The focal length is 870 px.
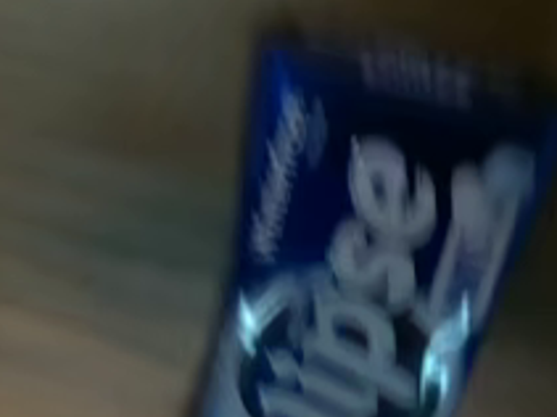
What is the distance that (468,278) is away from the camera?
12.0 centimetres

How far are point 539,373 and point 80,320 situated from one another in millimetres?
73

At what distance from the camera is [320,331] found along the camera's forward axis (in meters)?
0.126

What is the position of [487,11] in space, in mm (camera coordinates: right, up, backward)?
(28, 27, -116)

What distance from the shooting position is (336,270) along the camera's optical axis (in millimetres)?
121

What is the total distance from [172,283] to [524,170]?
57 millimetres

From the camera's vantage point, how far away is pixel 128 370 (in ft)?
0.479

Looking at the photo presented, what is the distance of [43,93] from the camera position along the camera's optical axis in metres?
0.130

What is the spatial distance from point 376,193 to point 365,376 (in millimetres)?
28

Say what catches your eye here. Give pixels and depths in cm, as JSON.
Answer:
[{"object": "blue packet", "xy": [365, 320], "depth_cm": 12.4}]

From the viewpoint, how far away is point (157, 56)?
0.412 ft

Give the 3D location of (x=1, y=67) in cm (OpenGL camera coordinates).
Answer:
(-4.2, 2.2, -12.9)

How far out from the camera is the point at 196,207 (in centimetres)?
13.3

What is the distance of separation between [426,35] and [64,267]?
6.8cm

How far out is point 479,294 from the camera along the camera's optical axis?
0.397 ft
